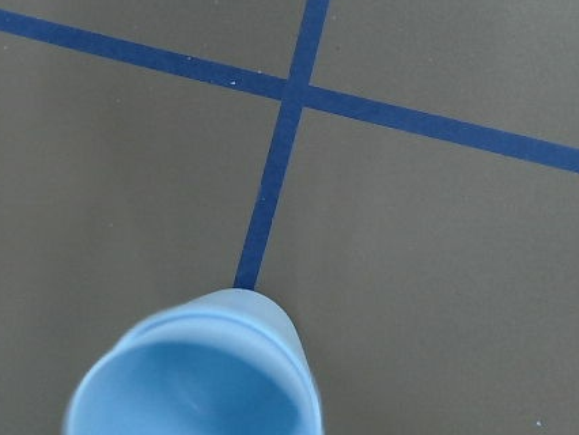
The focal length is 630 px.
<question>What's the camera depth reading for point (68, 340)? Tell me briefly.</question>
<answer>Estimated at 11.6 inches.</answer>
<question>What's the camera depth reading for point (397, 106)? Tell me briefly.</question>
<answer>Estimated at 11.0 inches.</answer>
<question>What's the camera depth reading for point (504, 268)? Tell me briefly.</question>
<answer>Estimated at 11.1 inches.</answer>
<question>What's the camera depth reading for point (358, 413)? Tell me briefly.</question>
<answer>Estimated at 11.3 inches.</answer>
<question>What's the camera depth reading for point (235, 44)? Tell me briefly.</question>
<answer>Estimated at 11.2 inches.</answer>
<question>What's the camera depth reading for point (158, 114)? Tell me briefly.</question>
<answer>Estimated at 11.3 inches.</answer>
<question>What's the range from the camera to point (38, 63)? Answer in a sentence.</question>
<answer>I'd estimate 11.4 inches.</answer>
